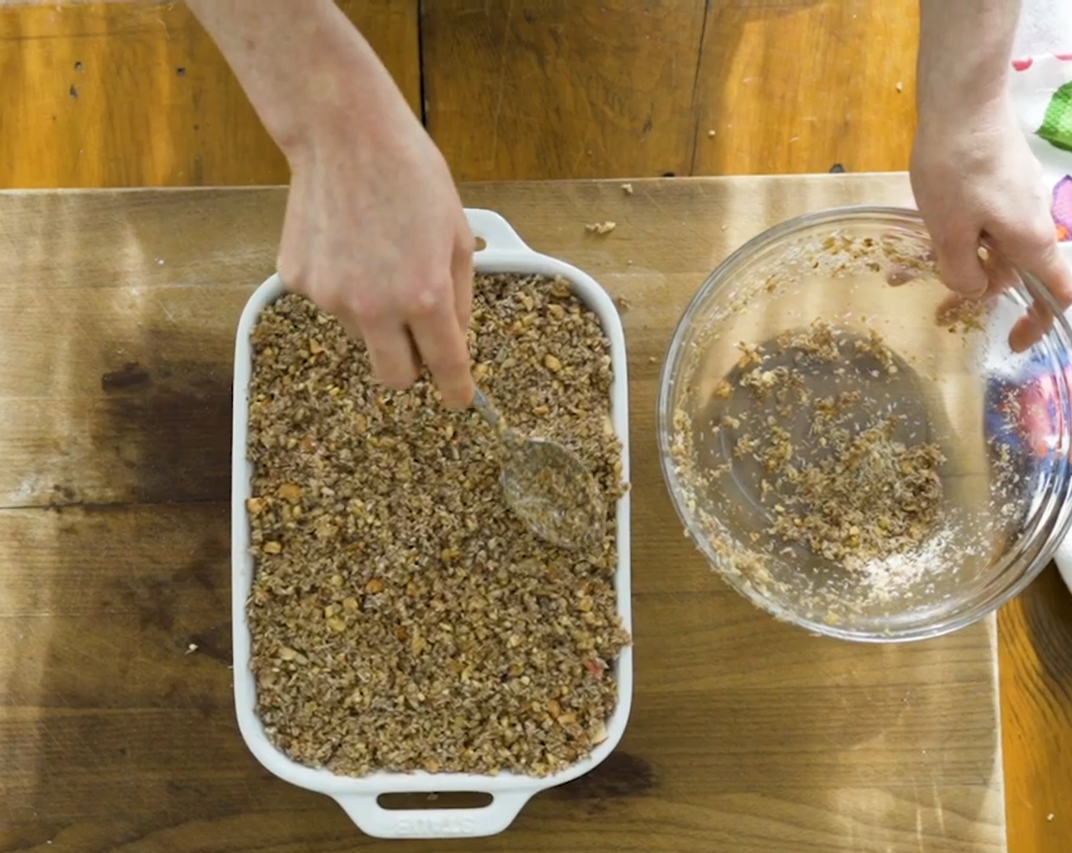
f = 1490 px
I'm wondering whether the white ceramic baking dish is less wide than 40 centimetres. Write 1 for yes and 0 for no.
1
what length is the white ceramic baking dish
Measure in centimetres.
Best guess, 33.8 centimetres.
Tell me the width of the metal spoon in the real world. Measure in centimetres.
4.4 centimetres wide.
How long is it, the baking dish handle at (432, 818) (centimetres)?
I'd say 8.8 centimetres.
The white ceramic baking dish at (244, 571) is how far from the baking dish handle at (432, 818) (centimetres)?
Somewhere around 16.6 centimetres.
